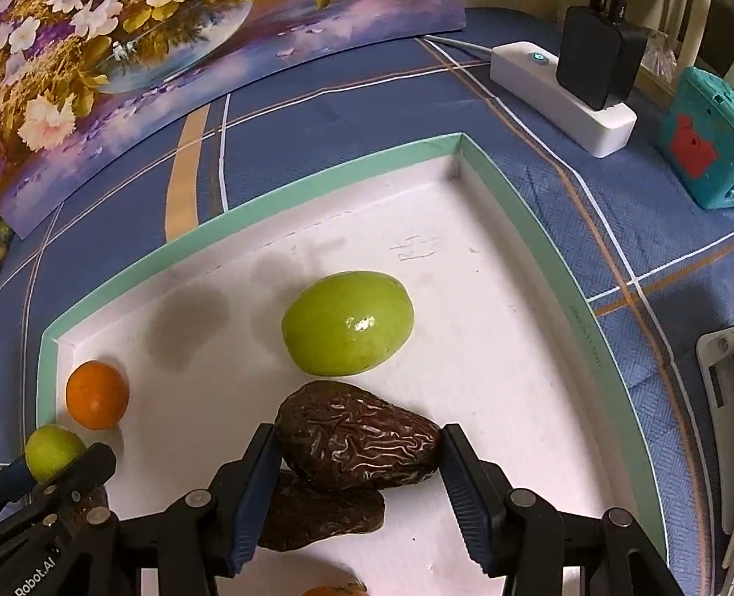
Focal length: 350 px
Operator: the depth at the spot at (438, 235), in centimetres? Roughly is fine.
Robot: approx. 17 centimetres
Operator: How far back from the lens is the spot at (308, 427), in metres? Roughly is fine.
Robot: approx. 0.10 metres
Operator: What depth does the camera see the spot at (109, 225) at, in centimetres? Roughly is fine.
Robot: approx. 22 centimetres
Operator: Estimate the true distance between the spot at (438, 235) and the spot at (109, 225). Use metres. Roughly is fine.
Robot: approx. 0.25 metres
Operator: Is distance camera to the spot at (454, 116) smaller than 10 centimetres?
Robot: no
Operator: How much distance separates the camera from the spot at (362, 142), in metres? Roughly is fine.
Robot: approx. 0.21 metres
